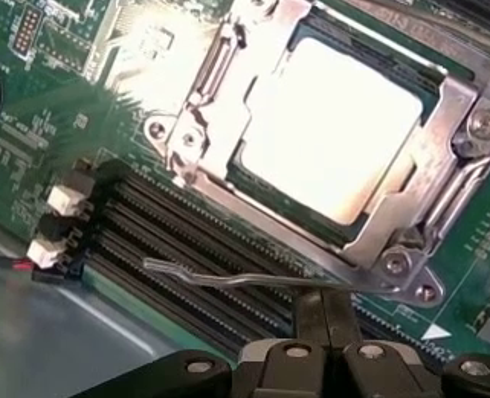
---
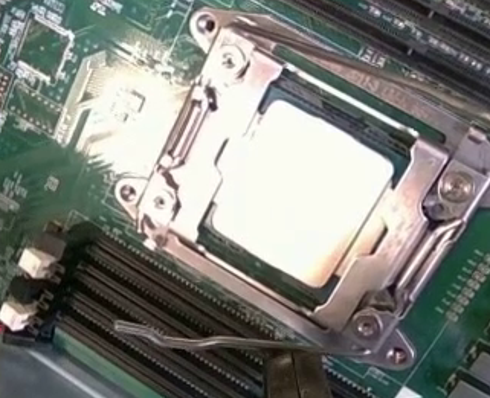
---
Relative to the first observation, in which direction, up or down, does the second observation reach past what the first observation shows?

up

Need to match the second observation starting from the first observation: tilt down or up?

up

